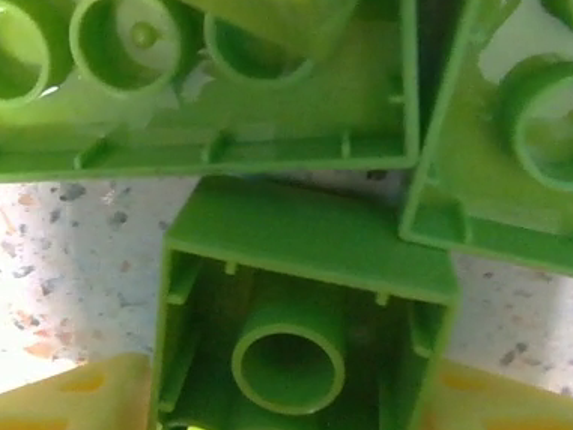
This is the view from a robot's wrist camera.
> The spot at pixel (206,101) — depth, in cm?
6.9 centimeters
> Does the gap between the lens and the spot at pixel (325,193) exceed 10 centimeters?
No
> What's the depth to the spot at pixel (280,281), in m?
0.071 meters
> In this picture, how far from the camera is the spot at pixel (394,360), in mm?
76 millimeters
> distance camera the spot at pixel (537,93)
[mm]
61 millimeters
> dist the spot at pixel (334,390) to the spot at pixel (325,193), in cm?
2.7 centimeters
